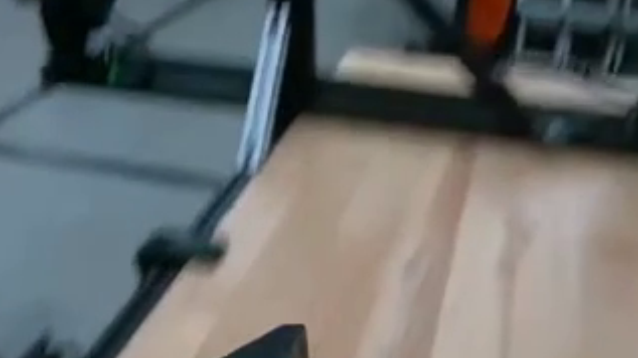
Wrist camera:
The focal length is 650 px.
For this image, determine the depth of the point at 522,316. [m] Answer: 0.410 metres
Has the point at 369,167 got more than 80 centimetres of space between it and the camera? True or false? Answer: false
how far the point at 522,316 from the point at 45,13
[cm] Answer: 54.1 centimetres
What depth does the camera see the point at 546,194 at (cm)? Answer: 53.6 centimetres
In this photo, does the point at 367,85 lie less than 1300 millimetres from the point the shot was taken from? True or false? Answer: true
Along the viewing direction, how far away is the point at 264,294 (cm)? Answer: 44.3 centimetres
